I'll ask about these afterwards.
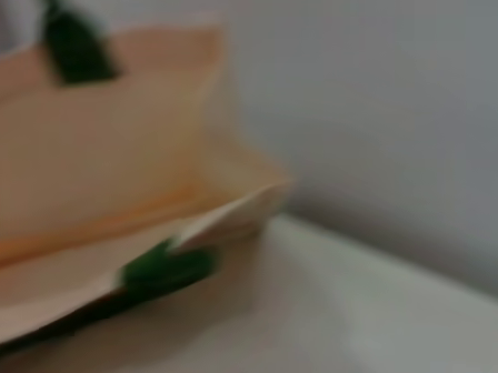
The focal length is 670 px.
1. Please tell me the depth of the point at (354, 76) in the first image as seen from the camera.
Roughly 466 millimeters.
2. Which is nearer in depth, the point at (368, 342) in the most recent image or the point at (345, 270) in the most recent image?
The point at (368, 342) in the most recent image.
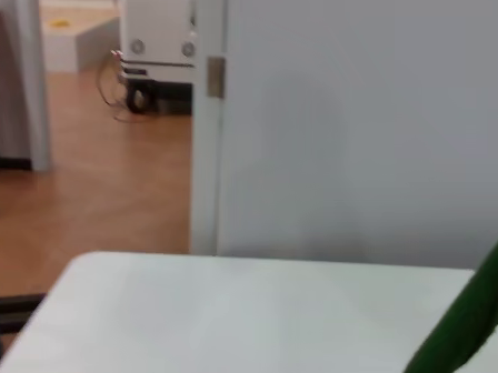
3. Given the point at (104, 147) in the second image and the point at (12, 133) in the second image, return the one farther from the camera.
The point at (104, 147) in the second image.
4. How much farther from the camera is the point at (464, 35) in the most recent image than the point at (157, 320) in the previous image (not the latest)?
325 millimeters.
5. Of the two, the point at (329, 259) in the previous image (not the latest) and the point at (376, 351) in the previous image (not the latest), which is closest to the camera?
The point at (376, 351) in the previous image (not the latest).
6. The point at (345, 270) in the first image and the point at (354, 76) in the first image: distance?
Roughly 137 millimeters.
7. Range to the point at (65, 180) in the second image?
Roughly 2765 millimeters.
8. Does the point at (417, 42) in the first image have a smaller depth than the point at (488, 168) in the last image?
Yes.
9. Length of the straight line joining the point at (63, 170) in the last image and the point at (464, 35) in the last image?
Roughly 2380 millimeters.
